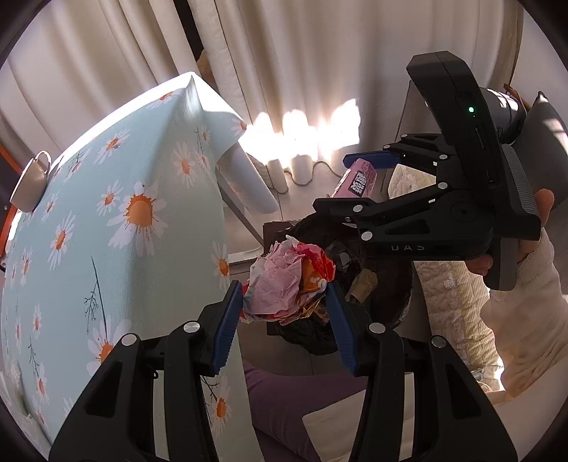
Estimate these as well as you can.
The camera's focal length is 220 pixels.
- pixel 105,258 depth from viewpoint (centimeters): 11
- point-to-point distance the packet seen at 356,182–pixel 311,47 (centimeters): 65
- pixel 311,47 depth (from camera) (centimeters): 52
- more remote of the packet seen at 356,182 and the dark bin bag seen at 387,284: dark bin bag
